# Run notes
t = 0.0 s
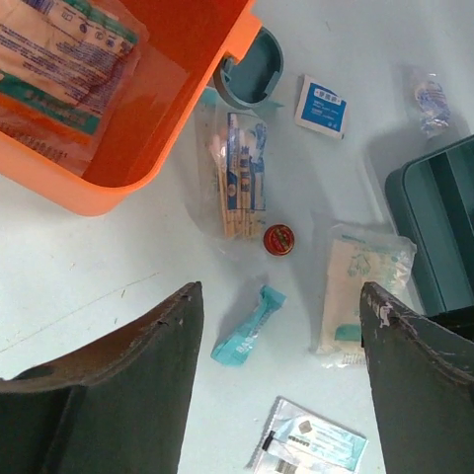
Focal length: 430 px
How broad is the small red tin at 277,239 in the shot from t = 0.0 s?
I'd say 2.8 centimeters.
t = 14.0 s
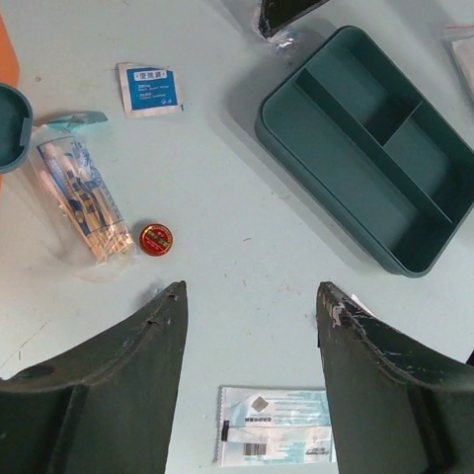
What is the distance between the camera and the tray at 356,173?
The camera is 41.1 centimeters from the tray at 356,173.
